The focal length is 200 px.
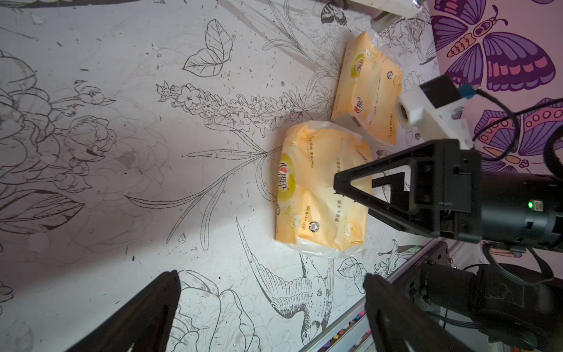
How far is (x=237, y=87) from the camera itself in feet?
0.679

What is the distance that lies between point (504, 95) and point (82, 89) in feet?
2.340

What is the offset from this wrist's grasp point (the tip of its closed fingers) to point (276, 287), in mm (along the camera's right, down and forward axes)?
(5, 65, 116)

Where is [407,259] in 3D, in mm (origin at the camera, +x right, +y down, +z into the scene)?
(236, 142, 343)

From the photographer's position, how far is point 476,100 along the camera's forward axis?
0.466 meters

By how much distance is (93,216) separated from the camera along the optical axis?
0.469ft

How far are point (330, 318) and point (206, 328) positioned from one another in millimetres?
154

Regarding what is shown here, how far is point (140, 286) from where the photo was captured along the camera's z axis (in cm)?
15.3

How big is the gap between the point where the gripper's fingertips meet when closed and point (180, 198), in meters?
0.115

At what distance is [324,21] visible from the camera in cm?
28.4

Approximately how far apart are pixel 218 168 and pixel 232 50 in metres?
0.118

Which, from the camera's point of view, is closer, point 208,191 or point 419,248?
point 208,191

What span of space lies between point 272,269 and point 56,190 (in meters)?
0.186

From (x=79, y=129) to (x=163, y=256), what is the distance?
108 mm

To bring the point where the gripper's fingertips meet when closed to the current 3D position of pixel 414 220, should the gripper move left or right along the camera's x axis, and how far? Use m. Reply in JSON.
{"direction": "right", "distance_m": 0.106}

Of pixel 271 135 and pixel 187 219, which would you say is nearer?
pixel 187 219

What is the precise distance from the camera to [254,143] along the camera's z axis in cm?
21.2

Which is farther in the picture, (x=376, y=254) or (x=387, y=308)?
(x=376, y=254)

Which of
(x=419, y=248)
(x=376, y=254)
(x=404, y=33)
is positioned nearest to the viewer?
(x=376, y=254)

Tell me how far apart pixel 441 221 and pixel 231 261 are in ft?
0.571

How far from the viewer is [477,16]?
44.2 centimetres

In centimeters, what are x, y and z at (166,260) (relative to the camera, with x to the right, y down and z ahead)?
(-8.7, 6.8, 16.3)

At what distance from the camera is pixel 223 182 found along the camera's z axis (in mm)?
192

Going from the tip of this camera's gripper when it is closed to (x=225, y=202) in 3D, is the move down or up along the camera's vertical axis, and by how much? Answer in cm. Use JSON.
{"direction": "up", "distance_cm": 2.3}

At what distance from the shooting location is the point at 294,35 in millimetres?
252

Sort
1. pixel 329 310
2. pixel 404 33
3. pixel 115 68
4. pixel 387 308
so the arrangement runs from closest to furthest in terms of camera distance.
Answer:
pixel 387 308, pixel 115 68, pixel 329 310, pixel 404 33

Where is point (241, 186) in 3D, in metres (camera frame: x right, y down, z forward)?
(-0.031, 0.013, 0.201)
